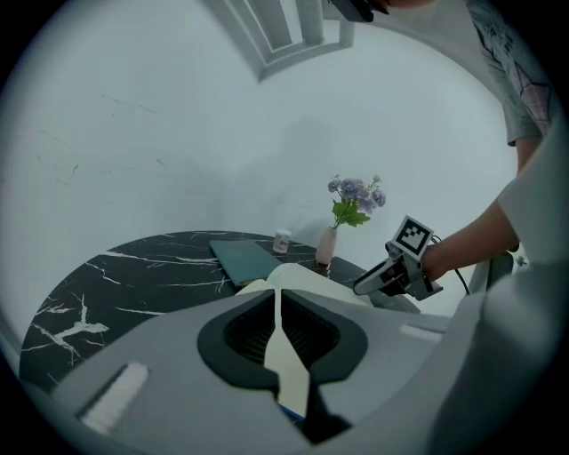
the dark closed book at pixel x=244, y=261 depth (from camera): 320 millimetres
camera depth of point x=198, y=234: 458 millimetres
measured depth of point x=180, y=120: 307 millimetres
